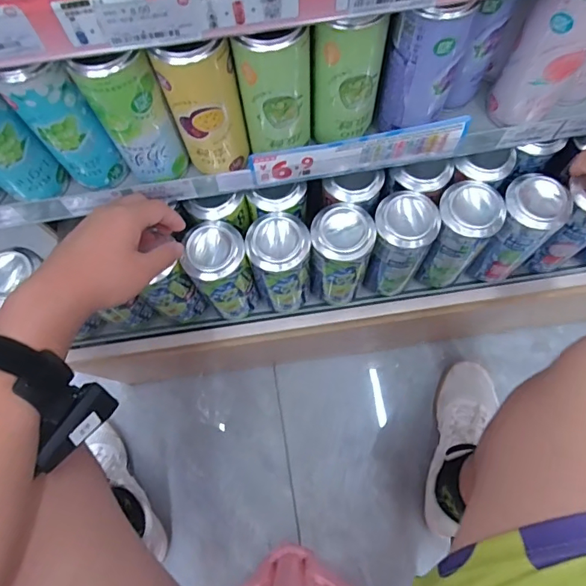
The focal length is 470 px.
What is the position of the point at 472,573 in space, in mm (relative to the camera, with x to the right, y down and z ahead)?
(136, 213, 360)

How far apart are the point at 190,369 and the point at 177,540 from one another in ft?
0.99

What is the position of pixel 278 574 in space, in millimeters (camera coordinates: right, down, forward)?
(-22, 439, 739)

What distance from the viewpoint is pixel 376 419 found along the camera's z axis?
864 millimetres

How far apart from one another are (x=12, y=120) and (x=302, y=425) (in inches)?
26.12

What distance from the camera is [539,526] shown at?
0.34 metres

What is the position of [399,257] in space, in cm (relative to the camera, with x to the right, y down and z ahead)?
(11.2, -3.7, 49.5)

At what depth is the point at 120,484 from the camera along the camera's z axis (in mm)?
755

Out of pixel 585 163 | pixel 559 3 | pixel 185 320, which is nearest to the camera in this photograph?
pixel 559 3

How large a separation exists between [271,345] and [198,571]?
0.41m

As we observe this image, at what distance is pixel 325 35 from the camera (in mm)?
341

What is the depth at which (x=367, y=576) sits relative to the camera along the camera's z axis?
79.7 centimetres

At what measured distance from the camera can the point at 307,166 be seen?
45.0 cm

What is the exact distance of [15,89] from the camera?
1.115 feet

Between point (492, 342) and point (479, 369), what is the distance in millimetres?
106

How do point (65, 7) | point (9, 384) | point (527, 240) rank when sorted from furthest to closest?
point (527, 240) → point (9, 384) → point (65, 7)

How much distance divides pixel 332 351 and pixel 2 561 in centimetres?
64.5

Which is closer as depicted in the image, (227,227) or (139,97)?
(139,97)

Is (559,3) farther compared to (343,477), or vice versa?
(343,477)

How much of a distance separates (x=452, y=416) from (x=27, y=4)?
0.77 meters

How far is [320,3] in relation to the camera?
0.29 meters

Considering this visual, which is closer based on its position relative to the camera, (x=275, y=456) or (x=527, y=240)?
(x=527, y=240)

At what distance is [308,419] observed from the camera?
2.844 feet
